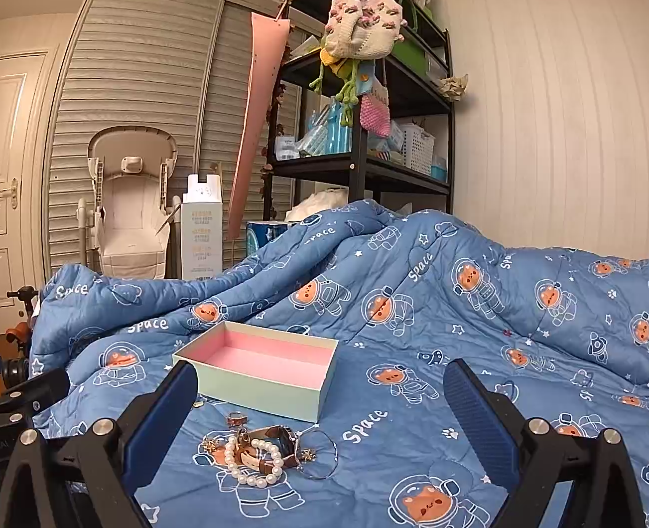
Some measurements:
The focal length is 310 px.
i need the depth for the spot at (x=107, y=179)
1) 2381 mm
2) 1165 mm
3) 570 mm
2) 1165 mm
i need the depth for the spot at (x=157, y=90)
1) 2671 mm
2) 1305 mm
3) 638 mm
2) 1305 mm
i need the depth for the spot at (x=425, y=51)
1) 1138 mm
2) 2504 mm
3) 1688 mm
1) 1138 mm
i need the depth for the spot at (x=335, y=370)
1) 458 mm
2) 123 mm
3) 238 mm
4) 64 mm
1) 458 mm
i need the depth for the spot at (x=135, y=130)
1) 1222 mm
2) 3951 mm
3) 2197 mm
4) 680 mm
1) 1222 mm
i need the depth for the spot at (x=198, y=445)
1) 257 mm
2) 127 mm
1) 257 mm
